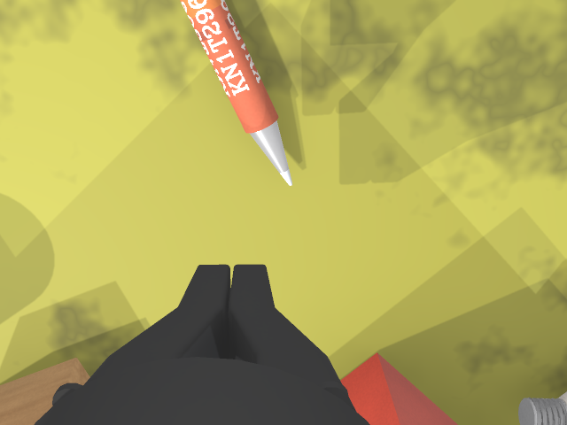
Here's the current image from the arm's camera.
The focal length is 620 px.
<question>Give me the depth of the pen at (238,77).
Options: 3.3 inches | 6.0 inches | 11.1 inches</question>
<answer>6.0 inches</answer>
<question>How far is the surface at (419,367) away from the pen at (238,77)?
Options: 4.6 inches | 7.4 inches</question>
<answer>4.6 inches</answer>
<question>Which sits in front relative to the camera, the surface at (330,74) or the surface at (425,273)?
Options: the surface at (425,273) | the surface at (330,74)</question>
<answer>the surface at (330,74)</answer>
